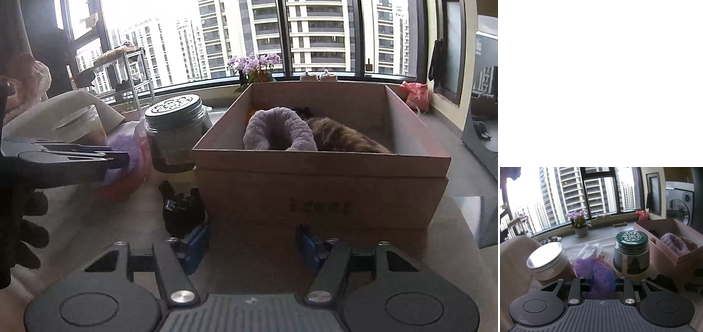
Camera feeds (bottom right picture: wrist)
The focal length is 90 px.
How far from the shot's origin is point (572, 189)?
1751 millimetres

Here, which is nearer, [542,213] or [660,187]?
[660,187]

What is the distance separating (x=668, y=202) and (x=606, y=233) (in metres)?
1.421

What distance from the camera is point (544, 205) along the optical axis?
5.779 feet

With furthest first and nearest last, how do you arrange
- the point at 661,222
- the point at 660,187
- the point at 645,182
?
the point at 645,182 > the point at 660,187 > the point at 661,222

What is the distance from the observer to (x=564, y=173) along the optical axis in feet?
4.863

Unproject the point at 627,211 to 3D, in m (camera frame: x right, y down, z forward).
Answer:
(0.653, -0.984, 2.217)

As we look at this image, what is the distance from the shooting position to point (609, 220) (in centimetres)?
217.0

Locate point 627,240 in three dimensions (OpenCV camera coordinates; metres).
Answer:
(0.048, -0.018, 0.171)

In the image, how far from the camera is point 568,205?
76.18 inches

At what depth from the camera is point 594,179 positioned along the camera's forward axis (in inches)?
68.44

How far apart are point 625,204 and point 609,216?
0.613m

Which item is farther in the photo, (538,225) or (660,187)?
(538,225)

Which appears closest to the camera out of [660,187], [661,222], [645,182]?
[661,222]

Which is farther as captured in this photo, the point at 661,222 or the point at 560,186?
the point at 560,186

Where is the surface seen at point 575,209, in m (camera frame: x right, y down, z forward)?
(-0.638, -0.957, 2.035)

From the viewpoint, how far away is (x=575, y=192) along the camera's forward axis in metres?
1.815

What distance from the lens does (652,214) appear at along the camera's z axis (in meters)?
1.967

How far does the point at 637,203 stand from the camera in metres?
2.242

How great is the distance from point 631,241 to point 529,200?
2.595 metres

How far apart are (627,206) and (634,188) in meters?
0.565

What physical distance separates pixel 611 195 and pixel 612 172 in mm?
610

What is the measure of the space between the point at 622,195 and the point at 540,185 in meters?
2.055
